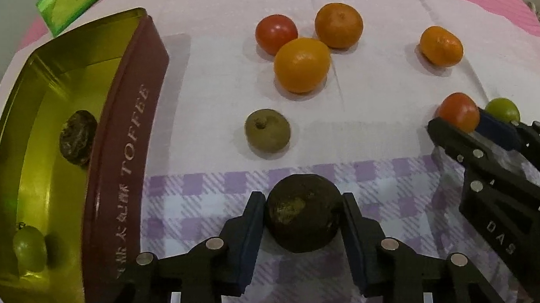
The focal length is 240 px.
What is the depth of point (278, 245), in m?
0.117
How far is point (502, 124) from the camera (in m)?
0.125
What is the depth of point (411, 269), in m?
0.062
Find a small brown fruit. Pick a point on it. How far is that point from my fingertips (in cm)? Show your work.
Where the fingertips would meet: pixel (299, 198), depth ≈ 13.1 cm
Small brown fruit: pixel (267, 135), depth ≈ 12.2 cm
Forward = object depth − fingertip depth = 12.2 − 13.1 = -0.9 cm
Right of the fingertips ≈ -1.7 cm
Down from the fingertips ≈ -3.5 cm
Total distance = √(forward² + right² + down²) = √((-0.9)² + (-1.7)² + (-3.5)²) = 4.0 cm
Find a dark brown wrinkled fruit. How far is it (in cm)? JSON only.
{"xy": [303, 213], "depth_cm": 10.4}
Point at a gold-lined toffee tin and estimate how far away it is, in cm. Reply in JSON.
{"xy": [124, 121], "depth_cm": 10.7}
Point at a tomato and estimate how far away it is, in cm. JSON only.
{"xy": [275, 33], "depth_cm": 15.2}
